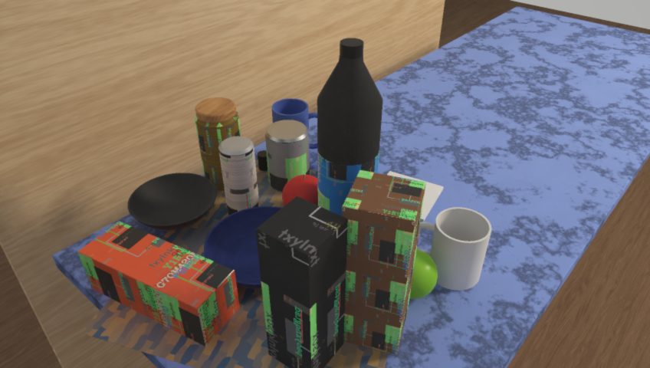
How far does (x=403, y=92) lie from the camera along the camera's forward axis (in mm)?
1229

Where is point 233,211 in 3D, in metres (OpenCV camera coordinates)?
(-0.148, 0.044, 0.830)

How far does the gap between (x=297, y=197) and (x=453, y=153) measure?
540 millimetres

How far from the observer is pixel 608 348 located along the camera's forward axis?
1735 millimetres

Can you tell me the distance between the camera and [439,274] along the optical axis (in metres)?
0.720

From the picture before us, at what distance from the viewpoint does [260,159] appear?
0.946 meters

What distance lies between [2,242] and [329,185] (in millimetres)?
708

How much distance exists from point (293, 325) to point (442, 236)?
0.795 ft

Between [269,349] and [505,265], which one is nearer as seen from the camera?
[269,349]

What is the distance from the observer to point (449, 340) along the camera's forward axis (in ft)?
2.145

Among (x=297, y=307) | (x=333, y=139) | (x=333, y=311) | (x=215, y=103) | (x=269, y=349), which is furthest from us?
(x=215, y=103)

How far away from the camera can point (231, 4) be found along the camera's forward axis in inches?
47.36

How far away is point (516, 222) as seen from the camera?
2.756ft

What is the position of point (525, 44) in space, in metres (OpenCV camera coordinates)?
(0.579, -0.404, 1.484)

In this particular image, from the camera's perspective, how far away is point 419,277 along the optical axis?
670 mm

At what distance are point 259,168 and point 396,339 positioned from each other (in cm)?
45.7

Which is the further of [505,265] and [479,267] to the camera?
[505,265]
